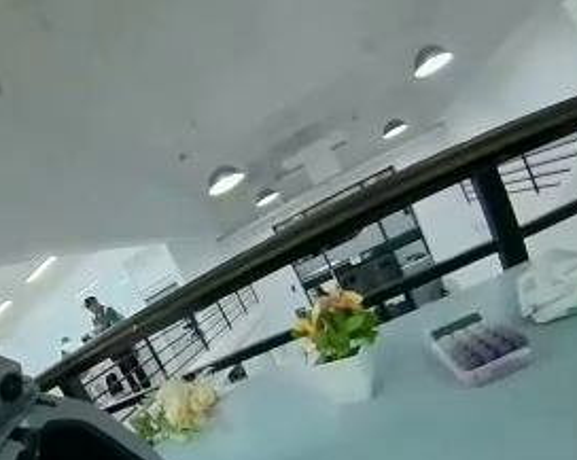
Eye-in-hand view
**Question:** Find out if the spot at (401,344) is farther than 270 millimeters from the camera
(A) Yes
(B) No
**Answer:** (A) Yes

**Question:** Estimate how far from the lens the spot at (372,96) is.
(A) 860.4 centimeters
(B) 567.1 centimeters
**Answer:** (B) 567.1 centimeters

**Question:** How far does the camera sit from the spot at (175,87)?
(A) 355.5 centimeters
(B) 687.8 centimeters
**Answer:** (A) 355.5 centimeters

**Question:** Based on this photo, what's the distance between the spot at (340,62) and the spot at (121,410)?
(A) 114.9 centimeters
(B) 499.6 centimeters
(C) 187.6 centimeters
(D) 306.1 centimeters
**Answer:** (B) 499.6 centimeters

